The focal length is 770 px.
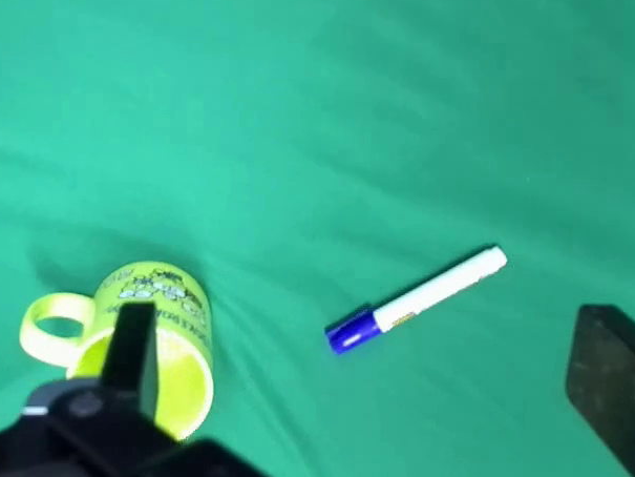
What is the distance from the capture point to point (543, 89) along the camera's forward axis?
0.51m

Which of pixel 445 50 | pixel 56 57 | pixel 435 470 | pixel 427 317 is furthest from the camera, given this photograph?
pixel 435 470

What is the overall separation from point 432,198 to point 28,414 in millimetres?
432

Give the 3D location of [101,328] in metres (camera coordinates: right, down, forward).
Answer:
(-0.130, 0.054, 0.452)

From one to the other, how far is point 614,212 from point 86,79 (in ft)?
1.18

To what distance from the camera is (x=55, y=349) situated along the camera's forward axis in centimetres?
47.7

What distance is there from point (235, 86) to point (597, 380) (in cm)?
36.5

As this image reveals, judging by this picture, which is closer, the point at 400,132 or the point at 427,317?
the point at 400,132

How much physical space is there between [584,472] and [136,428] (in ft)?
1.93

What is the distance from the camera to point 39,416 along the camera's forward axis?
111 mm

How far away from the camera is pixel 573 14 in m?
0.50

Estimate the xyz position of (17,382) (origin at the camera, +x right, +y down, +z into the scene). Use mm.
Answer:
(-219, 106, 540)

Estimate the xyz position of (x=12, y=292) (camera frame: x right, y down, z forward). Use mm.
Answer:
(-212, 38, 514)

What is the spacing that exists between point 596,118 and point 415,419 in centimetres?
24.8

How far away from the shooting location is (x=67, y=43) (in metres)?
0.46

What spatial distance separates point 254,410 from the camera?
0.57m

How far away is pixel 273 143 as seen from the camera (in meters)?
0.50

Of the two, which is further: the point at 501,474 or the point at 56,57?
the point at 501,474

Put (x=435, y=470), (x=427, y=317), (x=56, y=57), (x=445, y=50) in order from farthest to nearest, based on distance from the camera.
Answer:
(x=435, y=470) → (x=427, y=317) → (x=445, y=50) → (x=56, y=57)

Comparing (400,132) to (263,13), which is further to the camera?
(400,132)

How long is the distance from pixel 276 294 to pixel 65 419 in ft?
1.42

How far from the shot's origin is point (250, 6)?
1.537 ft

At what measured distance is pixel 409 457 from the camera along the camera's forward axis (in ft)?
1.98
